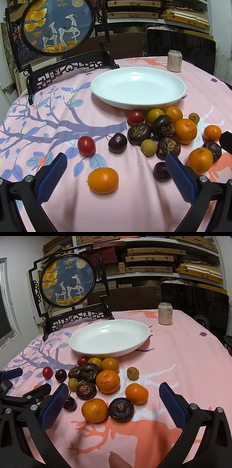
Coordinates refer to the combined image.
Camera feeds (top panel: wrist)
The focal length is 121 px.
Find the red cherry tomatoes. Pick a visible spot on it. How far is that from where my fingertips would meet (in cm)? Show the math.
Where the fingertips would meet: pixel (115, 150), depth ≈ 13.1 cm
Red cherry tomatoes: pixel (86, 145), depth ≈ 17.9 cm
Forward = object depth − fingertip depth = 17.9 − 13.1 = 4.8 cm
Right of the fingertips ≈ -4.4 cm
Down from the fingertips ≈ 0.6 cm
Straight-line distance = √(forward² + right² + down²) = √(4.8² + (-4.4)² + 0.6²) = 6.5 cm
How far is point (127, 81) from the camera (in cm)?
37.5
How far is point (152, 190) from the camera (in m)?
0.14
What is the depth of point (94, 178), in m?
0.13
